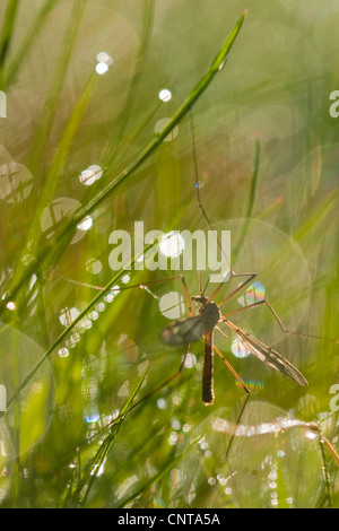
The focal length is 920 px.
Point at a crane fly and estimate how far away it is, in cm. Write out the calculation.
Pixel: (206, 332)
Endpoints: (174, 321), (306, 381)
Size in pixels = sqrt((306 - 174)^2 + (381 - 321)^2) = 145 px
Actual size ≈ 2.8 cm
Distance from the camera = focal length * actual size / size in pixels = 920 * 2.8 / 145 = 17.8 cm
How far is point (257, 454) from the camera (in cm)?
17.1
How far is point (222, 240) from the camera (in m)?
0.22
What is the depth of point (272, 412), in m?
0.18
